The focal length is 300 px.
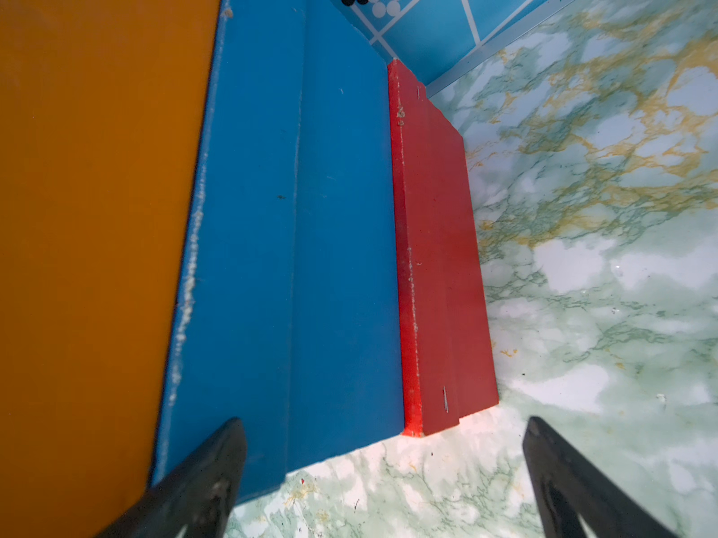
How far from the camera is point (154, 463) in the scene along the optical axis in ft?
0.293

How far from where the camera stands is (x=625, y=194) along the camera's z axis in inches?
8.03

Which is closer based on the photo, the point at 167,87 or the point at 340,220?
the point at 167,87

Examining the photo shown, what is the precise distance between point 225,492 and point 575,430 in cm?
22.4

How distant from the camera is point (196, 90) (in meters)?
0.117

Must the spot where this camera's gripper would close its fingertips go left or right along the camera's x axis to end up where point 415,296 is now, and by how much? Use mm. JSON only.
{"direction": "right", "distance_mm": 29}

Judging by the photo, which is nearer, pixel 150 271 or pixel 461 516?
pixel 150 271

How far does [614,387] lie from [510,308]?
0.081 meters

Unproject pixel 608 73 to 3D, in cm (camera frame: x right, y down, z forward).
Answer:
(19.7, -14.4, 22.3)

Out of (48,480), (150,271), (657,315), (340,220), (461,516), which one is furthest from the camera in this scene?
(461,516)

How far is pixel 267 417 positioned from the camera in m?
0.110

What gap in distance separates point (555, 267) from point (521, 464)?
14.2 centimetres

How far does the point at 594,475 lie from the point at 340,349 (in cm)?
10.0

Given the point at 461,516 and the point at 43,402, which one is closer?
the point at 43,402

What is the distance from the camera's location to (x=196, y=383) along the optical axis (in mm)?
97

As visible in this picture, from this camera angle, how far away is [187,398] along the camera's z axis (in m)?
0.095

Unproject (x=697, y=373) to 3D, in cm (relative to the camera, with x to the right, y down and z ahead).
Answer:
(20.0, 5.8, 16.7)

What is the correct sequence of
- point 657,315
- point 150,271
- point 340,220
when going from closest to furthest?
point 150,271 < point 340,220 < point 657,315

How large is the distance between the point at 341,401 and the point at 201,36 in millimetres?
154

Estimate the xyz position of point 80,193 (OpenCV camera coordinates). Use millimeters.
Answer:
(-77, -20, 88)

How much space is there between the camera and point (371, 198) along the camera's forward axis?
0.183 m

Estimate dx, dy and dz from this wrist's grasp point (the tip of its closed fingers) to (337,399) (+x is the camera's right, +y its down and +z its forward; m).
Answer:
(-0.015, 0.006, 0.041)

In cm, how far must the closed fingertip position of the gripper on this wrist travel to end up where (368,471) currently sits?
26.8

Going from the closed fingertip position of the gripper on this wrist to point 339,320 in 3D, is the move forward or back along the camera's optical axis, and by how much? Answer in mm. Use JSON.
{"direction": "forward", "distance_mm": 51}

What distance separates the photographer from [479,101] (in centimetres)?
29.8

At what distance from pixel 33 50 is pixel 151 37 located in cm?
3.4

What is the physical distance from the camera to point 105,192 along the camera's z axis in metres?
0.092
